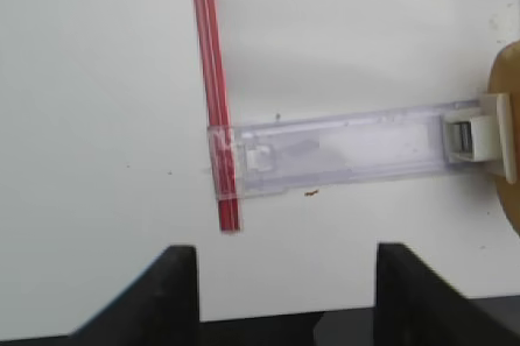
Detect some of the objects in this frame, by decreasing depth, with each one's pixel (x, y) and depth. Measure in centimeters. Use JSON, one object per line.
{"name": "clear plastic strip", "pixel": [276, 157], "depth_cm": 29.8}
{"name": "white plastic clip", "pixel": [483, 133], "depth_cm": 25.1}

